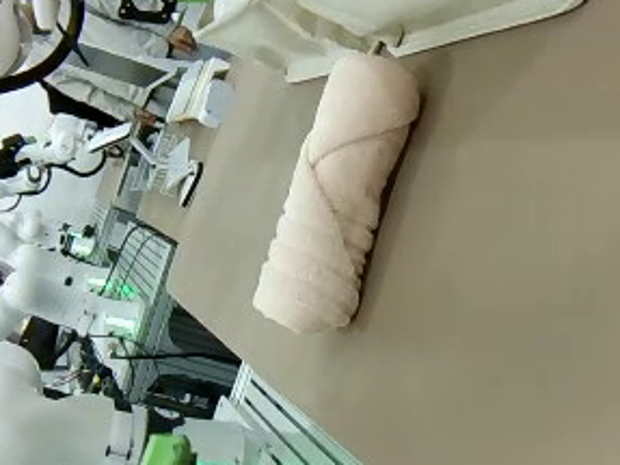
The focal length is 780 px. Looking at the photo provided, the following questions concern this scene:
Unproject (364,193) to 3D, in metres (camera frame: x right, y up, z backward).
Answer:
(0.040, 0.029, -0.580)

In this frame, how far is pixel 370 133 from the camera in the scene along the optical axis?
0.573m

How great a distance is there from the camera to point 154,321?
2.118m

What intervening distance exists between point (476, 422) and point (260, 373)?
0.347 m

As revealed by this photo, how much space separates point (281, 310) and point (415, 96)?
0.192 m

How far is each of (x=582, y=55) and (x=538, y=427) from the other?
220 mm

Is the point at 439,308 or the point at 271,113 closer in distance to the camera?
the point at 439,308

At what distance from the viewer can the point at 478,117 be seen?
0.523 m

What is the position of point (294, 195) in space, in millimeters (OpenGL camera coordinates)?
(-12, 28, -591)

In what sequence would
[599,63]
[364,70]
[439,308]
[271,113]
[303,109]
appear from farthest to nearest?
[271,113]
[303,109]
[364,70]
[439,308]
[599,63]

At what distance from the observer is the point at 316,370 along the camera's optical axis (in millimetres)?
621

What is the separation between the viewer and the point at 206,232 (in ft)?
3.623

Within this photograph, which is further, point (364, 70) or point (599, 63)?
point (364, 70)

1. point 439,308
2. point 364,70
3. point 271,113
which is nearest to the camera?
point 439,308

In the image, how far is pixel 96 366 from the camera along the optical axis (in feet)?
7.389

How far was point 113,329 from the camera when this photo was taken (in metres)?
2.136

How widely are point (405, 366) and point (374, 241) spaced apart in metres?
0.128

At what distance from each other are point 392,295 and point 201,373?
5.562ft

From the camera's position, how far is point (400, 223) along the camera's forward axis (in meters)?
0.575

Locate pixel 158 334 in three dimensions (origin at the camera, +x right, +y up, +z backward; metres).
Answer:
(-0.419, -0.274, -2.118)

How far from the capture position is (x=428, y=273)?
514 millimetres

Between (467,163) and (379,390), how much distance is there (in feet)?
0.539
